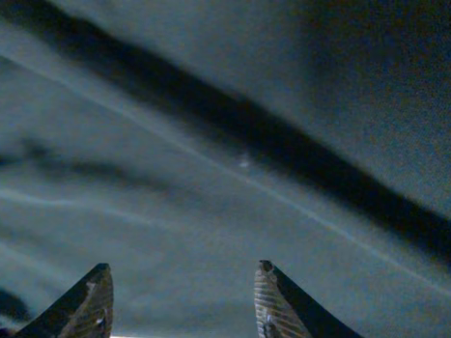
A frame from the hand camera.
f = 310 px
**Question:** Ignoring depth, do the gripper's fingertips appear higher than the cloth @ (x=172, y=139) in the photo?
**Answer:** No.

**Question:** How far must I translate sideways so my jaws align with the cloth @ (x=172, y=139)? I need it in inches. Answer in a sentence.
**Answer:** That's 0.2 inches left.

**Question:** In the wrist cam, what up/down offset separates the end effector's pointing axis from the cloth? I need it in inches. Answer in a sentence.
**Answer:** Jog 0.8 inches up.

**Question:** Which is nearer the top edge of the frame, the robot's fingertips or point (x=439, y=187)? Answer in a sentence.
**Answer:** Point (x=439, y=187) is closer to the top edge than the robot's fingertips.

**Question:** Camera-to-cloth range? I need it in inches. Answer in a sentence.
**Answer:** The cloth sits about 6.4 inches away.

